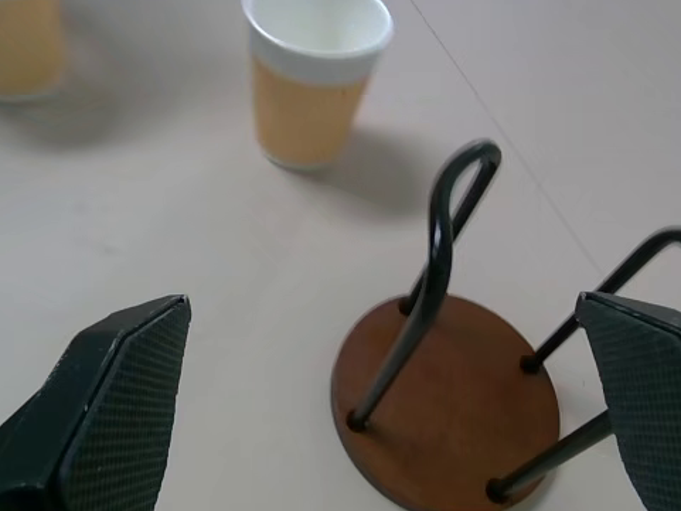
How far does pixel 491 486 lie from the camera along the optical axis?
22.8 cm

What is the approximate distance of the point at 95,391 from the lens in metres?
0.07

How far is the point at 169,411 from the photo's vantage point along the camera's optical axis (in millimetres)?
90

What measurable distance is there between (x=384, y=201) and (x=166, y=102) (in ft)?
0.49

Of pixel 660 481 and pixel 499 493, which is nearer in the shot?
pixel 660 481

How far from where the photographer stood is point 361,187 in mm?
333

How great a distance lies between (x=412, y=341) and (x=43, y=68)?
26.3 cm

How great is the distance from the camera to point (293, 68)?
0.887 ft

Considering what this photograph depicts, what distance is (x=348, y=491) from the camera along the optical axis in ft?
0.77

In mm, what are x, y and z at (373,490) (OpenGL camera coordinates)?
(14, -99, -235)

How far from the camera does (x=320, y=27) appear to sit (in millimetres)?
309

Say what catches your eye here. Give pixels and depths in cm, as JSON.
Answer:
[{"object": "holder", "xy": [452, 395], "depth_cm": 25.2}]

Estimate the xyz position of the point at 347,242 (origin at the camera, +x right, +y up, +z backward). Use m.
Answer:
(0.004, 0.007, -0.308)

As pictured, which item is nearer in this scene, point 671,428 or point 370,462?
point 671,428

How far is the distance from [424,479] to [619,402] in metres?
0.15

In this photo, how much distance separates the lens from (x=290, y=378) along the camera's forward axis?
0.843ft

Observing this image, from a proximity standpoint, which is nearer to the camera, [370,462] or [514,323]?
[370,462]

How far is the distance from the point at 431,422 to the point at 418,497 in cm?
3.2
